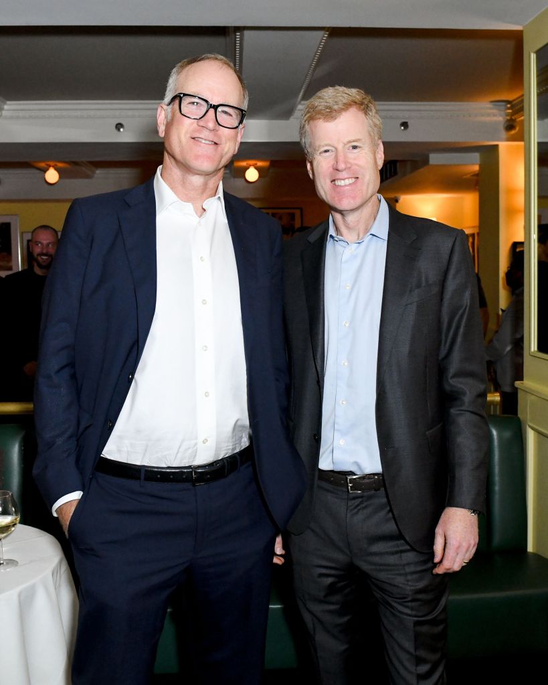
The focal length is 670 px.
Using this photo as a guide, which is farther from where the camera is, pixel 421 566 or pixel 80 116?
pixel 80 116

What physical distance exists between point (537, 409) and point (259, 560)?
5.57ft

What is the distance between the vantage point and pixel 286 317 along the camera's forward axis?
1.88 m

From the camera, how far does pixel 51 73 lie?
5.34 meters

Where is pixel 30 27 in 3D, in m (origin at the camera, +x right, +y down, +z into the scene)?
(-1.59, -2.05, 4.36)

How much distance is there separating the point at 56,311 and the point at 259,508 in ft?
2.39

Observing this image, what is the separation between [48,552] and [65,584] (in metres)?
0.11

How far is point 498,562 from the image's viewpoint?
9.02 ft

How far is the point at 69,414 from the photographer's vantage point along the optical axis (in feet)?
5.28

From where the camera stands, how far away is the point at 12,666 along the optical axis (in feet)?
5.81

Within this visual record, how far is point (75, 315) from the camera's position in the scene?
161 cm

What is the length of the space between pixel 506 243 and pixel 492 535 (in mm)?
4577

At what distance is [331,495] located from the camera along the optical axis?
1763 mm

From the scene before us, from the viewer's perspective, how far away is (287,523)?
5.86ft

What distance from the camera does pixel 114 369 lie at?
5.22 feet

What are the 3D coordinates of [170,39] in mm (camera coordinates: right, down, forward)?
(-714, -2100, 4637)

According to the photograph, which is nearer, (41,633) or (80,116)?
(41,633)

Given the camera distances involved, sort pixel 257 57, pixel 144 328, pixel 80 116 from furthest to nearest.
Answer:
pixel 80 116
pixel 257 57
pixel 144 328

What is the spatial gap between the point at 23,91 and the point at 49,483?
525 centimetres

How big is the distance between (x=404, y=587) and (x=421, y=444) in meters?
0.37

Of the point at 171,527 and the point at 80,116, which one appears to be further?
the point at 80,116

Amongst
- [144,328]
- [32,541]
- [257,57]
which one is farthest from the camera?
[257,57]

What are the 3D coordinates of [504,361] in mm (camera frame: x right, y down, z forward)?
(1782, 145, 5184)
